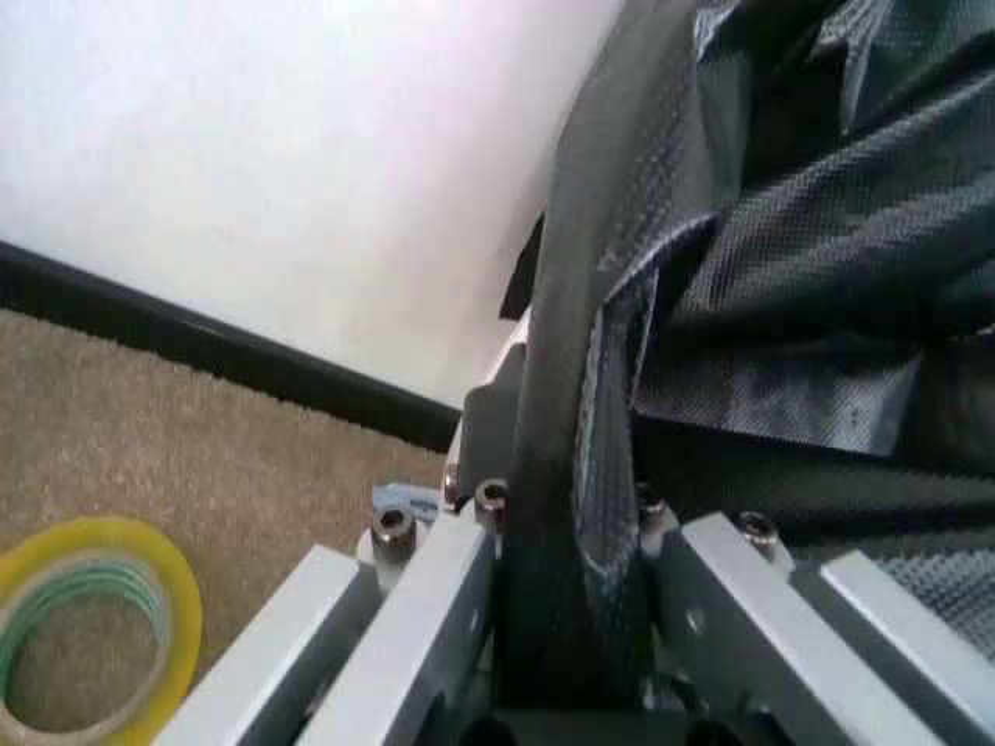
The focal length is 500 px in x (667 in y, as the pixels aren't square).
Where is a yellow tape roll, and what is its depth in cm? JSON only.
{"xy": [70, 543], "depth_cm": 31.2}
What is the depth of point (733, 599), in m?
0.07
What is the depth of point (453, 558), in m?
0.08
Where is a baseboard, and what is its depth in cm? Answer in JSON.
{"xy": [42, 288], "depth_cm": 37.8}
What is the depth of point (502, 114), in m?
0.34
